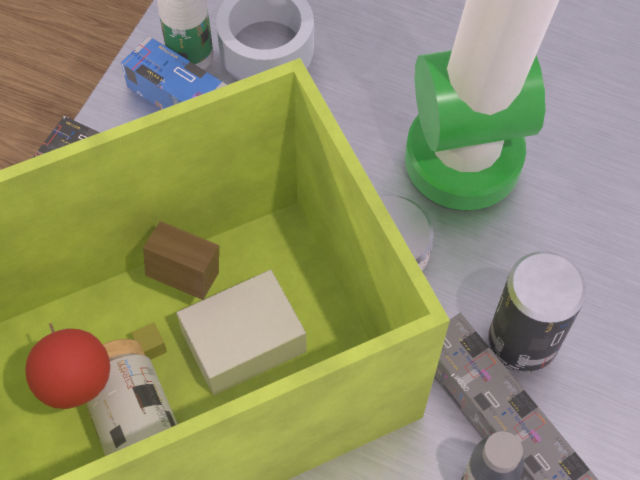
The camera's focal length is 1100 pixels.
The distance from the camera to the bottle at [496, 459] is 86 centimetres.
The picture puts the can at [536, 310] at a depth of 91 centimetres.
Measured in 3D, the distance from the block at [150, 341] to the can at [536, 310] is 35 centimetres.
